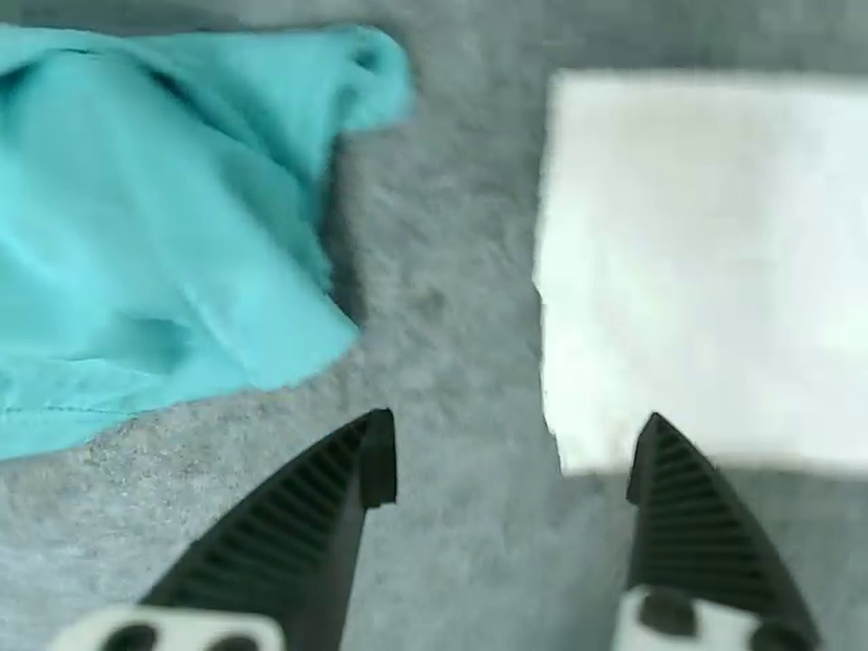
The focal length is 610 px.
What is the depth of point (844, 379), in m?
0.232
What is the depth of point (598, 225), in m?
0.222
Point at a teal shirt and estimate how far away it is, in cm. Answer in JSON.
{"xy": [151, 231], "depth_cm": 18.7}
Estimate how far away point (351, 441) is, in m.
0.120
